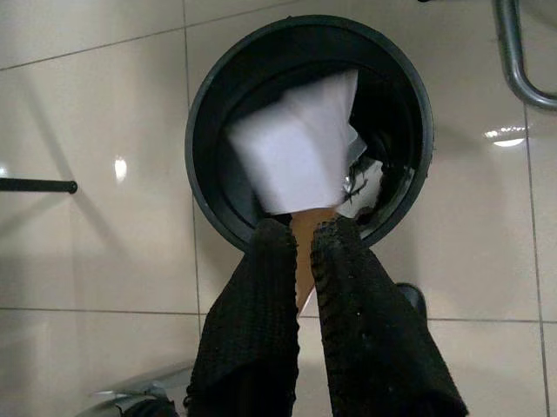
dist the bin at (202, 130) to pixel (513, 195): 0.471 m
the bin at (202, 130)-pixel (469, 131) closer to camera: the bin at (202, 130)
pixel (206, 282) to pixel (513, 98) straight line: 0.602 m
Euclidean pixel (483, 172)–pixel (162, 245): 0.590 m
